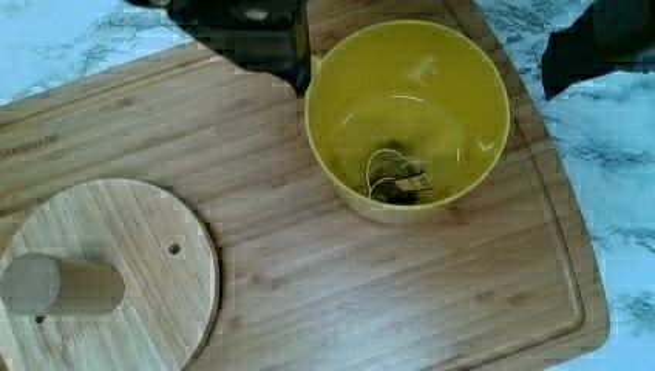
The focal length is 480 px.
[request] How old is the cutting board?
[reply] Can't tell from the photo.
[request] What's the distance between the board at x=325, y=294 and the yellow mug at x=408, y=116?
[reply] 0.13m
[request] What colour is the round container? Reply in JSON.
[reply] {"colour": "yellow"}
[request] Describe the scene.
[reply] A yellow container with a tea bag inside stands on a wooden cutting board, which rests on a marble-patterned surface. A round wooden piece with an upright peg is at the lower left. Dark gripper fingers reach in from the top.
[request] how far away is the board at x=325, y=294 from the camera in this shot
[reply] 0.31m
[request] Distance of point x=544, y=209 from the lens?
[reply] 0.31m
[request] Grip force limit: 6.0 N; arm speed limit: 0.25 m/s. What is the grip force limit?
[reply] 6.0 N
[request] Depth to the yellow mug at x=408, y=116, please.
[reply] 0.32m
